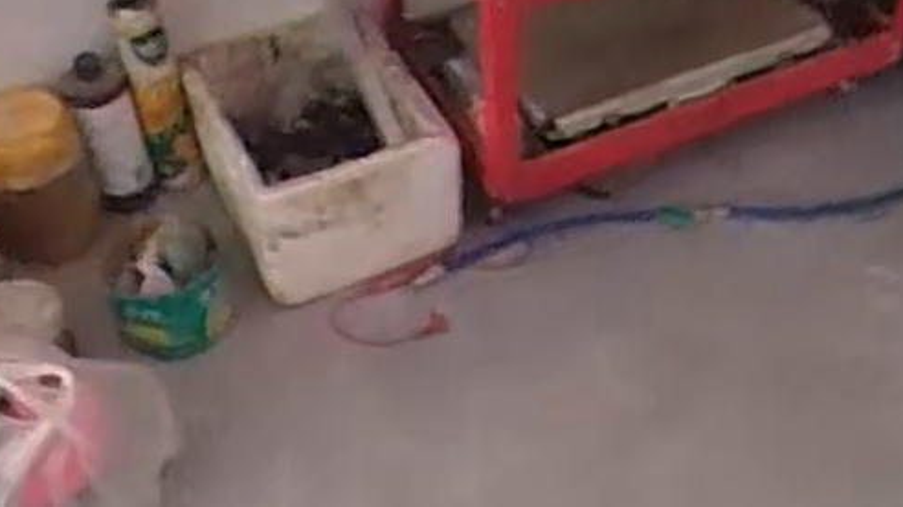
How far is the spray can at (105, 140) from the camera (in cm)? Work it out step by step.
Edge pixels: (78, 53), (143, 206)
Actual size ~ 21.2 cm
Apparent size = sqrt((143 - 78)**2 + (206 - 53)**2) = 166 px
Focal length ~ 1230 px
Depth = focal length * actual size / apparent size = 1230 * 21.2 / 166 = 157.1 cm
